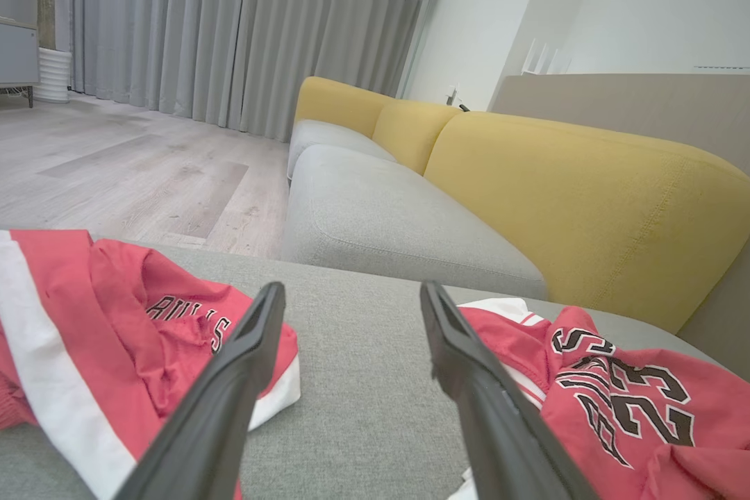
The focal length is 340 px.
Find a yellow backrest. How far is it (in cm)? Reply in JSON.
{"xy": [623, 207], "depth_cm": 66.7}
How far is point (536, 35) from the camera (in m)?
1.606
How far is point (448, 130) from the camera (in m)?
1.491
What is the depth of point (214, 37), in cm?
293.2
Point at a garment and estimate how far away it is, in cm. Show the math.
Position in the image: (82, 330)
Edges: (10, 425), (119, 242)
Apparent size = √((119 − 10)² + (425 − 242)²) = 213 px
Real size ≈ 10.8 cm
Depth = focal length × real size / apparent size = 340 × 10.8 / 213 = 17.2 cm
